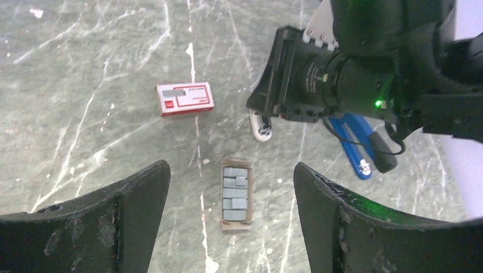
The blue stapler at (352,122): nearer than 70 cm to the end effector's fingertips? Yes.
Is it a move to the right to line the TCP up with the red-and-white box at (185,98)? No.
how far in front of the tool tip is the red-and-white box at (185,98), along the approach 15.5 cm.
